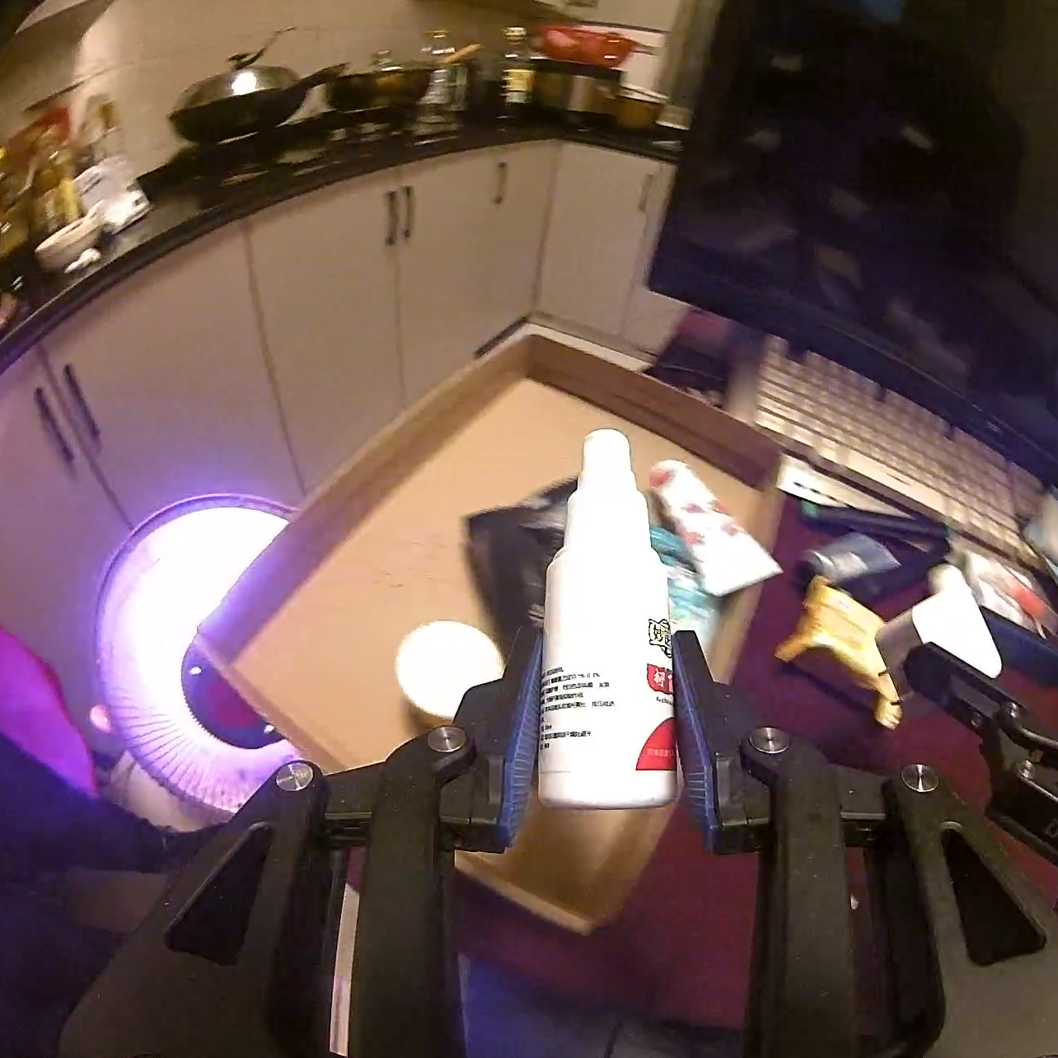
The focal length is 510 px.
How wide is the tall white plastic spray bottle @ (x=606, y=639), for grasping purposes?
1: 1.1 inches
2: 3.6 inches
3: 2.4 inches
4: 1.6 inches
1
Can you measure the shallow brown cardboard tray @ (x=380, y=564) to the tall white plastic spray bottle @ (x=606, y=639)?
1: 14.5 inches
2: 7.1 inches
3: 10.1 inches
2
